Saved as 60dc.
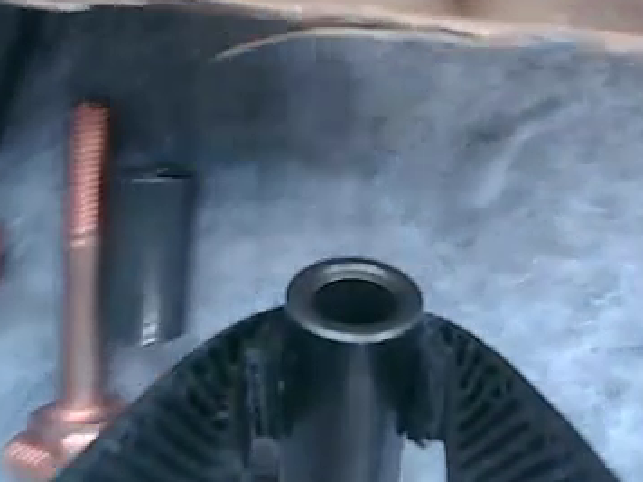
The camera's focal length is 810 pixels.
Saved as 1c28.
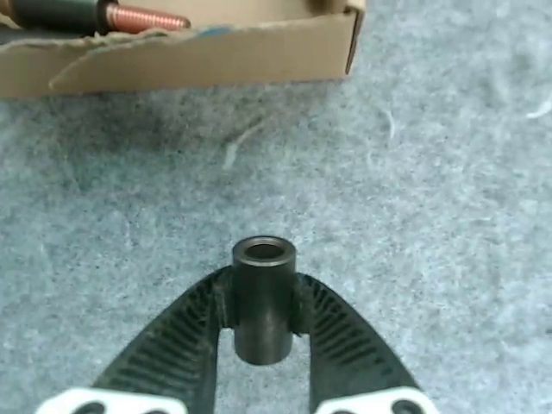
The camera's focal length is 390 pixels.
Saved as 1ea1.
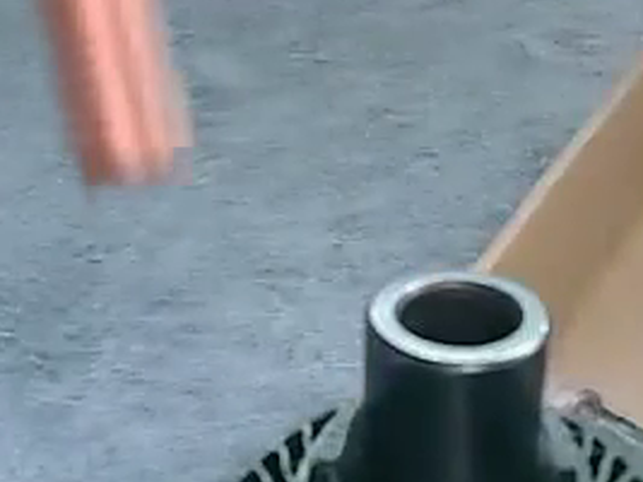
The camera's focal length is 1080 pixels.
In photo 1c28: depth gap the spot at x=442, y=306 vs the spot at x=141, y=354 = 2.5in
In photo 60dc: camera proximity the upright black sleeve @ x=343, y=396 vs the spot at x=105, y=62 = The upright black sleeve @ x=343, y=396
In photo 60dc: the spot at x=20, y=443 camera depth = 7.4in
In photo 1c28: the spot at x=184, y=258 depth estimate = 6.2in
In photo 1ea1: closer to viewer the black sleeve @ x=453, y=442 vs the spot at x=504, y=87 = The black sleeve @ x=453, y=442
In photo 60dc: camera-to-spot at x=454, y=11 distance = 6.3in
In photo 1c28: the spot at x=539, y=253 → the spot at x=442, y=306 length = 1.6in
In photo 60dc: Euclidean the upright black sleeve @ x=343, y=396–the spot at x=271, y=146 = 3.1in
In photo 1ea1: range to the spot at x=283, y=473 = 4.4in
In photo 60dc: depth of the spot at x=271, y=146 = 6.9in
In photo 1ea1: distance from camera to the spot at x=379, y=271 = 13.1in
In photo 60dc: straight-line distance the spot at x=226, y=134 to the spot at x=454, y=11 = 2.2in
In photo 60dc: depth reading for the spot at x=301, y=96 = 6.8in
